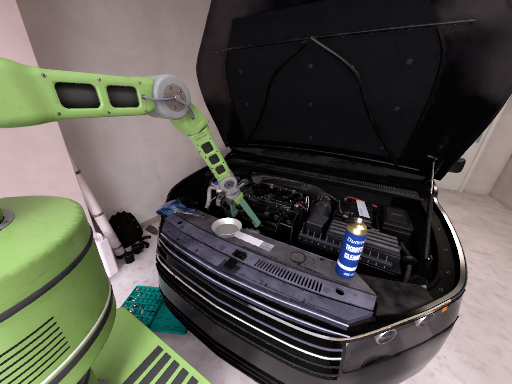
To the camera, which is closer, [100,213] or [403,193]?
[403,193]

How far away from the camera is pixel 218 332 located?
0.790 metres

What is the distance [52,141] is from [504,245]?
4.338 metres

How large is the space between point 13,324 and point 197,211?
0.884 m

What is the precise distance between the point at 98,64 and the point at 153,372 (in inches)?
81.43

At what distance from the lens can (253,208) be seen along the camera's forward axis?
1.285m

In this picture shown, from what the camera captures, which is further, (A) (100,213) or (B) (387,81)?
(A) (100,213)

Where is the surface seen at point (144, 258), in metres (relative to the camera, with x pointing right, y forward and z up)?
(-1.032, 1.777, -0.615)

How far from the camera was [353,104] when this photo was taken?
1.103m

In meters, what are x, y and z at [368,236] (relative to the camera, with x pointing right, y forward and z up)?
(0.520, 0.887, -0.206)

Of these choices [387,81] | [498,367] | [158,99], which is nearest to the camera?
[158,99]

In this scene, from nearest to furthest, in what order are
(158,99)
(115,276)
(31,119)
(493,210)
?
(31,119), (158,99), (115,276), (493,210)

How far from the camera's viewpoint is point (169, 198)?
1322 millimetres

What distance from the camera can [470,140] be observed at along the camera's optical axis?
927 mm

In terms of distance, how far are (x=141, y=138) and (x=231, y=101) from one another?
112.8cm

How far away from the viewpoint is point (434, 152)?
3.471 feet

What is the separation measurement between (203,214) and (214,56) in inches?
39.31

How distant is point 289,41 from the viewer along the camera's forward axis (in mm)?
1018

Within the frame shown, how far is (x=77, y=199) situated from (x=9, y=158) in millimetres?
404

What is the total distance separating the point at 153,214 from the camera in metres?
2.287

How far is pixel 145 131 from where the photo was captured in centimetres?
198.2

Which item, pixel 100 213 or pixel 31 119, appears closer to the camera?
pixel 31 119

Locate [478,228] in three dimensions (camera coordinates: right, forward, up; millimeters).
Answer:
(2912, 2514, -478)
